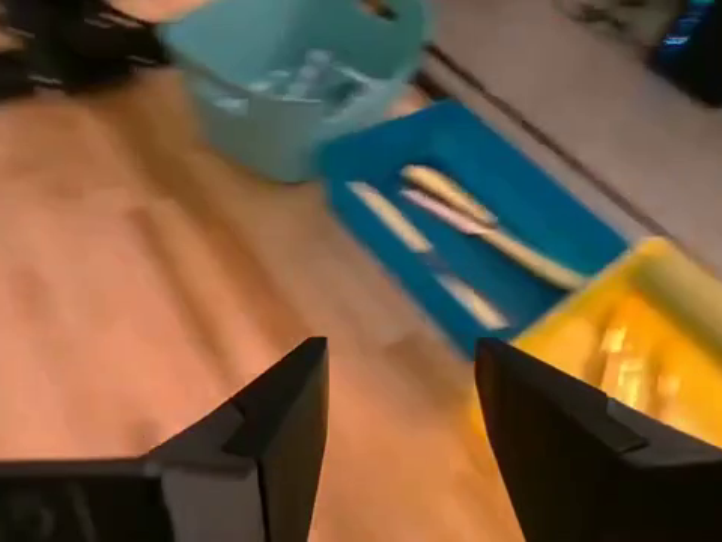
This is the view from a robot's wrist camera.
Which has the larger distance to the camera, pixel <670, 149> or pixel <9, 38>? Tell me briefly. Comparing pixel <670, 149> with pixel <9, 38>, the object at greater depth is pixel <670, 149>.
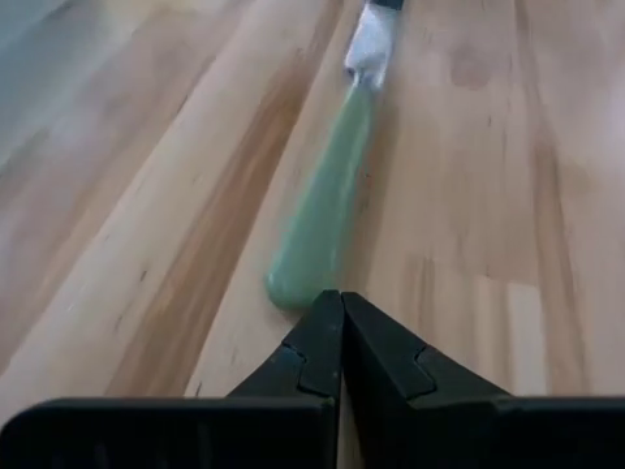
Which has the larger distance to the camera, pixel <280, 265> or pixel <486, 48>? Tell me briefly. Comparing pixel <280, 265> with pixel <486, 48>, the object at greater depth is pixel <486, 48>.
